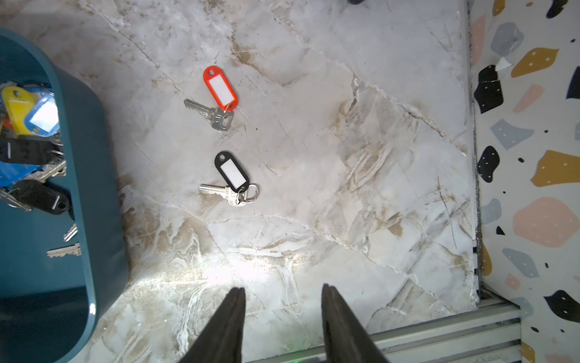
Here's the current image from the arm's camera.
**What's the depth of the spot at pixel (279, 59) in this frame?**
0.232 metres

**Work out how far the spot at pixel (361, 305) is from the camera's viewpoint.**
0.264 metres

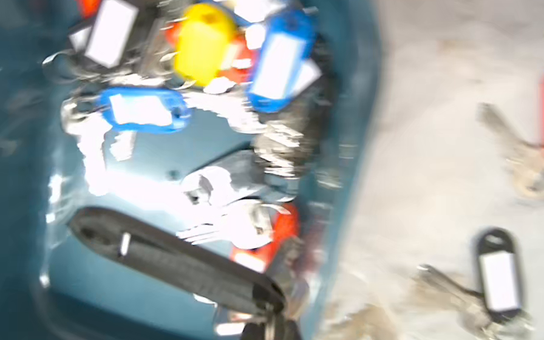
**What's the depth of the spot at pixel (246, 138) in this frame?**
0.215 metres

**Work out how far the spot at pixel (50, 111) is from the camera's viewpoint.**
0.217 metres

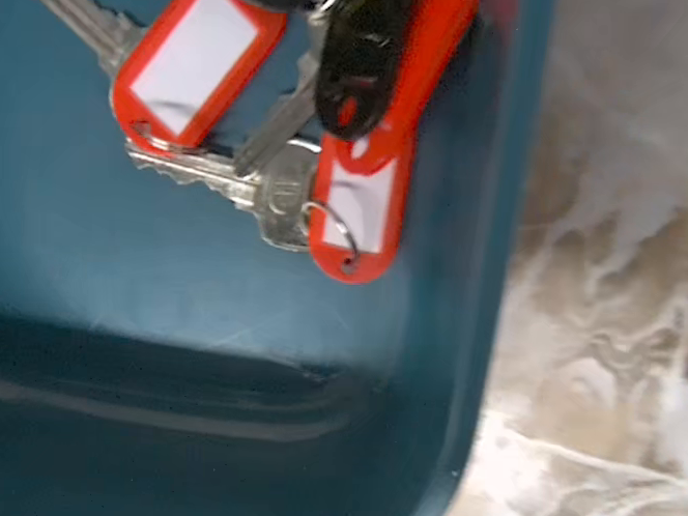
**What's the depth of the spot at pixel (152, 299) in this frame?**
0.194 metres

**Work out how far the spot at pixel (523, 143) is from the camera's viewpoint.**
0.112 metres

